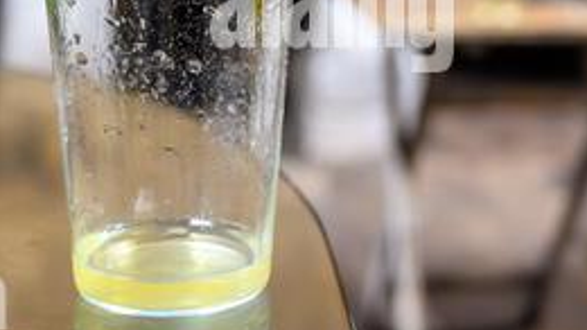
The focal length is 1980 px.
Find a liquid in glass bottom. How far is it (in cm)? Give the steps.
Pixel: (168, 270)
Edges: (73, 265), (267, 272)
Size in pixels = sqrt((267 - 73)^2 + (272 - 265)^2) = 194 px
True size: about 6.5 cm
Depth = focal length * true size / size in pixels = 1980 * 6.5 / 194 = 66.3 cm
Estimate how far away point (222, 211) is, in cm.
69.3
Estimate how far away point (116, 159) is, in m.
0.686
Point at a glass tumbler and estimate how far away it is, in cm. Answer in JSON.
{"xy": [168, 125], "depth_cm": 68.8}
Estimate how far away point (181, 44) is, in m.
0.671
